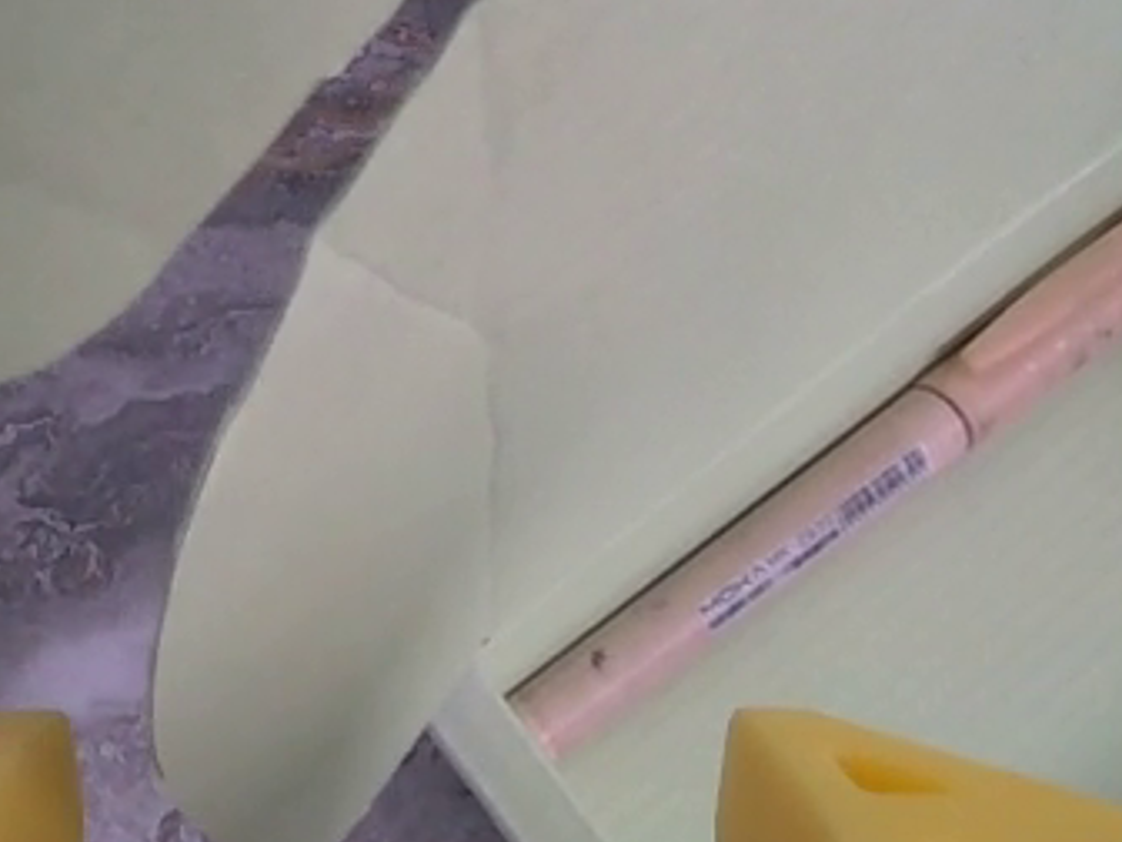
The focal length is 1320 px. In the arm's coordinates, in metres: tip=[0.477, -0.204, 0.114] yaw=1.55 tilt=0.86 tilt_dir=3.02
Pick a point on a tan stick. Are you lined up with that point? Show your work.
Tan stick: pixel (863, 492)
Going straight down, the gripper lands at: (318, 821)
Error right in the picture ≈ 0.077 m
Error up in the picture ≈ 0.044 m
Picture right, in the arm's axes = (cos(yaw), sin(yaw)) = (cos(1.55), sin(1.55)) = (0.021, 1.000)
Picture up, in the arm's axes = (-sin(yaw), cos(yaw)) = (-1.000, 0.021)
Move = error right * picture right + error up * picture up = 0.077 * (0.021, 1.000) + 0.044 * (-1.000, 0.021) = (-0.042, 0.078) m
Goal = tip + move = (0.477, -0.204) + (-0.042, 0.078) = (0.435, -0.126) m
Length of the move = sqrt((-0.042)^2 + 0.078^2) = 0.089 m
Lined up (within 0.02 m)? 0.089 >= 0.02, so no
